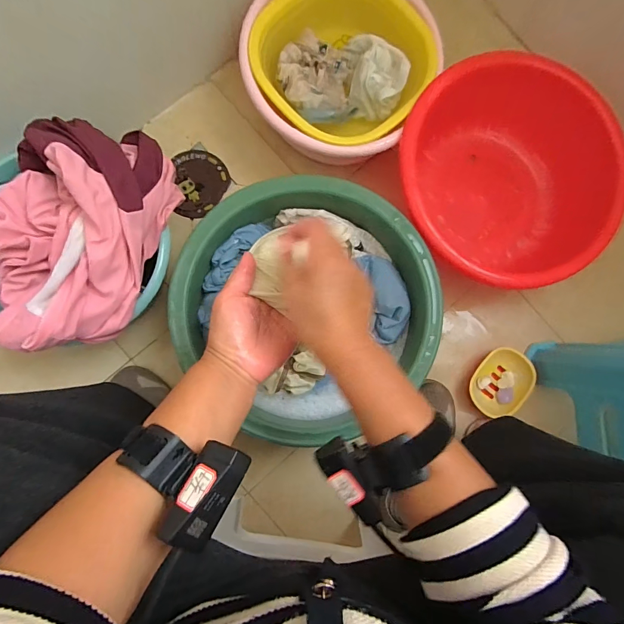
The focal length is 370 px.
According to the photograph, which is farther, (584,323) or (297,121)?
(584,323)

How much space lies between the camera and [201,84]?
732mm

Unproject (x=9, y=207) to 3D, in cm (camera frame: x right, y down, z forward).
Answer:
(-35.5, -11.9, 45.6)

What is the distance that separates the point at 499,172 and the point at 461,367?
380 millimetres

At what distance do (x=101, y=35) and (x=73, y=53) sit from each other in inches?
2.04

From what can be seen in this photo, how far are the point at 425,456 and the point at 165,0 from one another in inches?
30.10

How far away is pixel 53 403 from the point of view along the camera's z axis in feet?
1.33

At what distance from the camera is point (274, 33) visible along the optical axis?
24.63 inches

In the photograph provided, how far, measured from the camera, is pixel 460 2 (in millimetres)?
799

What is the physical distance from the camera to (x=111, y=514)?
23.1 centimetres

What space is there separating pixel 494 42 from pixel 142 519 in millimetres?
1012

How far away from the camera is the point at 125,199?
469 millimetres

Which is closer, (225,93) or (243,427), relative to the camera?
(243,427)

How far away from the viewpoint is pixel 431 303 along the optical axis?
20.68 inches

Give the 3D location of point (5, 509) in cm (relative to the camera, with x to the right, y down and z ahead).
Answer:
(-19.8, 12.9, 23.4)

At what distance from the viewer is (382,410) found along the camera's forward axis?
0.879ft

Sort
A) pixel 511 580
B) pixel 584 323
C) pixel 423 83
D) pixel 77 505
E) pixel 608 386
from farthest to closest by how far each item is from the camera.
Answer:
1. pixel 584 323
2. pixel 423 83
3. pixel 608 386
4. pixel 77 505
5. pixel 511 580

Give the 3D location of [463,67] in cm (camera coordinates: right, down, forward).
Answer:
(23.3, -37.1, 59.4)

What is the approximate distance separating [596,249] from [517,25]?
484 mm

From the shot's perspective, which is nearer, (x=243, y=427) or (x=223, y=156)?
(x=243, y=427)

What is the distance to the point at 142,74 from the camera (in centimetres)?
66.9

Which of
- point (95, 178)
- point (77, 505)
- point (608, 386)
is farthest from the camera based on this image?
point (608, 386)

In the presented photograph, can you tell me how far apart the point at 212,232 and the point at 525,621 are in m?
0.52
